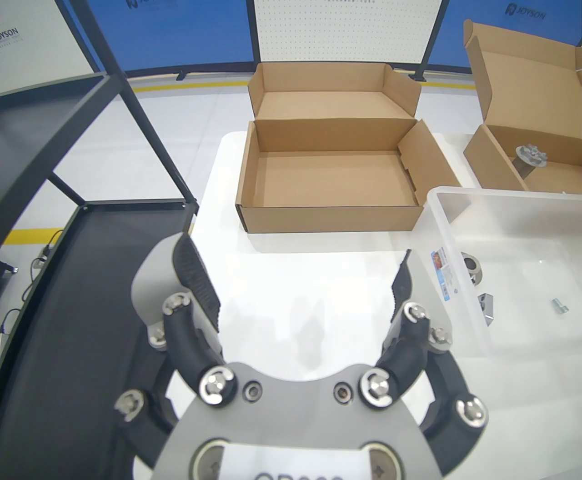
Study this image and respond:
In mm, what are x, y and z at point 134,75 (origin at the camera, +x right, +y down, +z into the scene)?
(-1136, -1244, 1524)

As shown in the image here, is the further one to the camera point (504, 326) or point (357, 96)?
point (357, 96)

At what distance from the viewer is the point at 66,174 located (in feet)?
3.681

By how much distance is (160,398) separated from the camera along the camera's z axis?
2.86 inches

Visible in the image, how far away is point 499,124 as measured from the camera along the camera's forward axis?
1.261ft

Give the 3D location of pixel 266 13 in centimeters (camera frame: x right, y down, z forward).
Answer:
(-12.8, -144.5, 128.5)

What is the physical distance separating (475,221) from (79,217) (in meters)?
0.932

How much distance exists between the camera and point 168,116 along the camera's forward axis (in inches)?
52.90

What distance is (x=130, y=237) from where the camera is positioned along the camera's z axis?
22.71 inches

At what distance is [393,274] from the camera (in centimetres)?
30.2

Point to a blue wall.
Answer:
(181, 32)

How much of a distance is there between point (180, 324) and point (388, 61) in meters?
2.180

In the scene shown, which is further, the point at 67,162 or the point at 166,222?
the point at 67,162

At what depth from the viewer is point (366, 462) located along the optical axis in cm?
4.7

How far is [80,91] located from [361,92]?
1.814 feet

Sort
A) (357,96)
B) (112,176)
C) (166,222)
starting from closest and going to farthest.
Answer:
(357,96) < (166,222) < (112,176)

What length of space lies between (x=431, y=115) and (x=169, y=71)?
1.886 m

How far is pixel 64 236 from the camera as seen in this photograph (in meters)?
0.571
